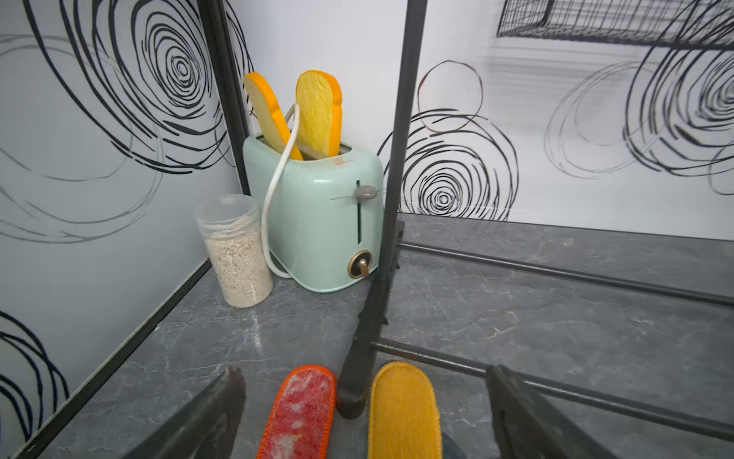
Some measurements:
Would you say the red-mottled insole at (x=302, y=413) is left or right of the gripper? For the red-mottled insole at (x=302, y=413), it's left.
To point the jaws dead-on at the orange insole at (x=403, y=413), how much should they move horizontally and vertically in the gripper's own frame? Move the gripper 3.6cm right and 15.4cm down.
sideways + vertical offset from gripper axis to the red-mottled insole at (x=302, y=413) Move the gripper 5.6cm left and 15.4cm down.
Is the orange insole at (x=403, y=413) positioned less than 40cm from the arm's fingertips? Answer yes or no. yes
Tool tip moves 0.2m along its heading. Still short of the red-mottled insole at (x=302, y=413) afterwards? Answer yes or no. no
